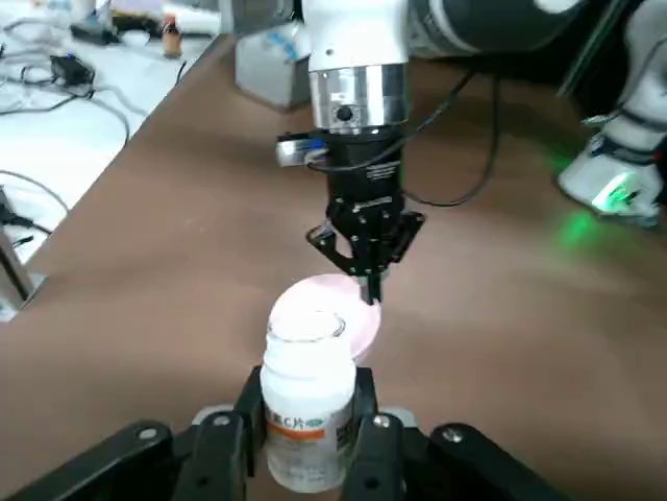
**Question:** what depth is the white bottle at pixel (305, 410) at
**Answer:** roughly 121 mm

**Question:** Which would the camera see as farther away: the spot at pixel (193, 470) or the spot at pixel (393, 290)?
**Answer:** the spot at pixel (393, 290)

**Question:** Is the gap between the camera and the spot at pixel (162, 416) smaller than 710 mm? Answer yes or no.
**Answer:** yes

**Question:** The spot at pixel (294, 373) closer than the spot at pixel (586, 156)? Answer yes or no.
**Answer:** yes

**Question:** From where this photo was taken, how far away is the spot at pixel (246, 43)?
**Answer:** roughly 914 mm

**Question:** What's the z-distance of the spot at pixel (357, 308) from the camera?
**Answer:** roughly 531 mm

